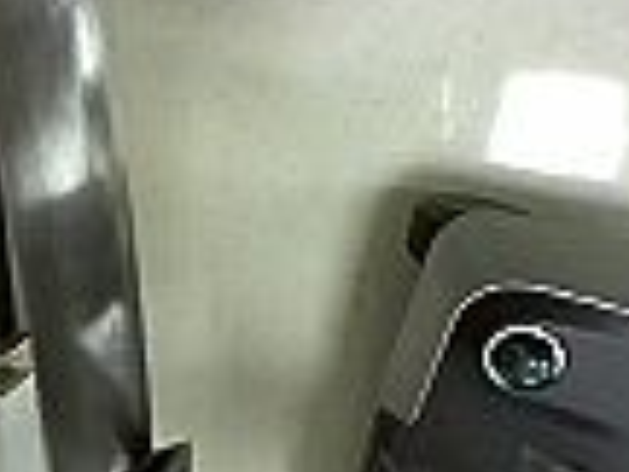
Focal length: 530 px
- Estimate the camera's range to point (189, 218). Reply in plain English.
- Point (189, 218) sits about 74.2 cm away.
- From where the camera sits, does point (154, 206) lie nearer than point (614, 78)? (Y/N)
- N
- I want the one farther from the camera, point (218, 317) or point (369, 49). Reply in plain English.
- My answer is point (218, 317).
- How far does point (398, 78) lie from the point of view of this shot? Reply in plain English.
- Its depth is about 63.6 cm.
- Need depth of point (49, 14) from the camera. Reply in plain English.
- I'd estimate 27.8 cm.
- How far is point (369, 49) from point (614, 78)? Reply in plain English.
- Straight line: 26.8 cm.
